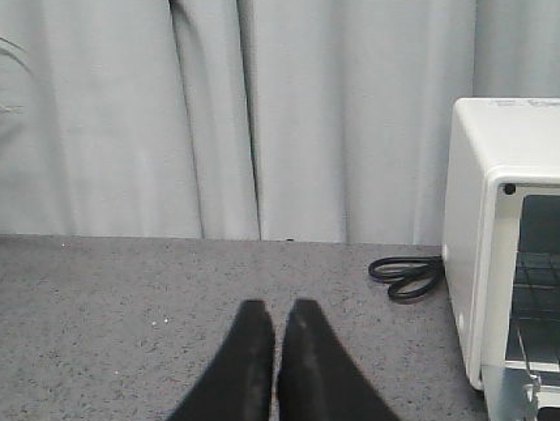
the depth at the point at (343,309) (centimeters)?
66.2 cm

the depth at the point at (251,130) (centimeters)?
75.8 cm

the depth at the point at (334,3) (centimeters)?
67.7 cm

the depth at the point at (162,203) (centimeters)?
80.1 cm

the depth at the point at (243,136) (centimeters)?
75.4 cm

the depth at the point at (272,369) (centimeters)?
9.2 cm

